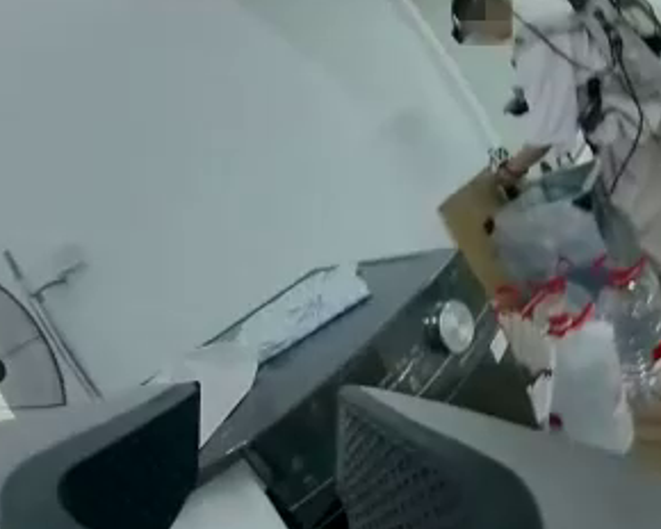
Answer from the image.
Measure the straight-line distance from the surface at <215, 199> to the surface at <488, 137>.
144.9 cm
Next: the surface at <488, 137> or the surface at <251, 368>, which is closer to the camera?
the surface at <251, 368>
depth from camera for the surface at <35, 62>
76.2 cm
Camera-to-surface at <347, 192> range?
129.1 cm
camera to the surface at <393, 46> distance pls
149.7 cm
Between the surface at <393, 46> and the surface at <188, 206>, what's the distance?
126.9 cm
